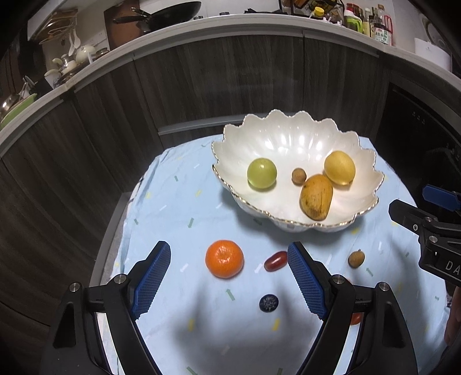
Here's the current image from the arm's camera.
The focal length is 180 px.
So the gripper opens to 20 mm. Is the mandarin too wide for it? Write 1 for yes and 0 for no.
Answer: 1
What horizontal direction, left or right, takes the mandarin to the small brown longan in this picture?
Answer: right
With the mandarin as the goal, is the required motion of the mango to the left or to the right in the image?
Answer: left
